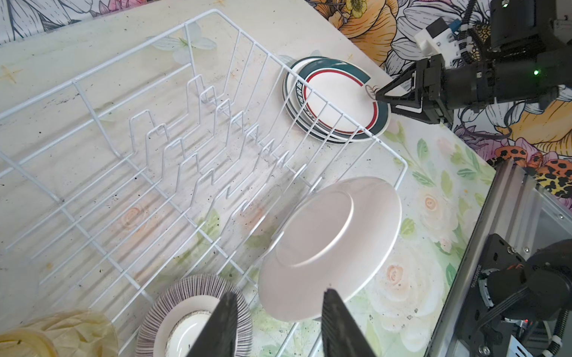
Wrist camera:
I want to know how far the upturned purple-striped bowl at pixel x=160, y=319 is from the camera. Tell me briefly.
About 0.229m from the camera.
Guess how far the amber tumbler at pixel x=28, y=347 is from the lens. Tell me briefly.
0.165m or so.
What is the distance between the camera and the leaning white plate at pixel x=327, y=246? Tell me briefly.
The leaning white plate at pixel x=327, y=246 sits about 0.238m away.
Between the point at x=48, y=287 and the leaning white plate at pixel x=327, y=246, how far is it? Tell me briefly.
That's roughly 0.293m.
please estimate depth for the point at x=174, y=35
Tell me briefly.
Depth: 0.448m.
